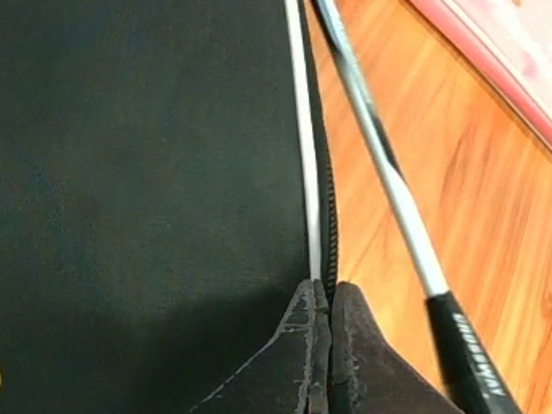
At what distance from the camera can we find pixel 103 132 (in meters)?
0.16

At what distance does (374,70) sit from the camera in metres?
0.32

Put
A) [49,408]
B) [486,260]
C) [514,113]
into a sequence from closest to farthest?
[49,408], [486,260], [514,113]

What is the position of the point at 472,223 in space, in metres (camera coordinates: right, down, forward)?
(0.097, 0.008, 0.337)

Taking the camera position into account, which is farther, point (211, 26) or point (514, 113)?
point (514, 113)

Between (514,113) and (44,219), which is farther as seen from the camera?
(514,113)

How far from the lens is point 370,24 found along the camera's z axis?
12.94 inches

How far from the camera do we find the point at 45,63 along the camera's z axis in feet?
0.52

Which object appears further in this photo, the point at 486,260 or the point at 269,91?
the point at 486,260

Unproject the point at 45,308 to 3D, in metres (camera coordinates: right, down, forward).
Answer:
(-0.050, 0.022, 0.155)

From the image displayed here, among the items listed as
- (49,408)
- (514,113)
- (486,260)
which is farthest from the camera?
(514,113)

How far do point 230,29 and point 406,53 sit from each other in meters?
0.19

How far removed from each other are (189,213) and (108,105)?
0.099 feet

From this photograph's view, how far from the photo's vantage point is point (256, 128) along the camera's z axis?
0.16 meters

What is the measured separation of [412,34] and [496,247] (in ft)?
0.38

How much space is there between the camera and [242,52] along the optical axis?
163 mm

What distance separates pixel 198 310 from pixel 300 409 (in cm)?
7.7

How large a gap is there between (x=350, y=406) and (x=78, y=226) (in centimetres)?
9.2

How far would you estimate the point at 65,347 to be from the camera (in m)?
0.15

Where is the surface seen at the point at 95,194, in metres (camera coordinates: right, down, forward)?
(-0.039, -0.003, 0.158)

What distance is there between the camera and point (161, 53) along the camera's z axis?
0.16 metres

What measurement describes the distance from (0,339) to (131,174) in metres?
0.04

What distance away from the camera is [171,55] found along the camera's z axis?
6.38 inches
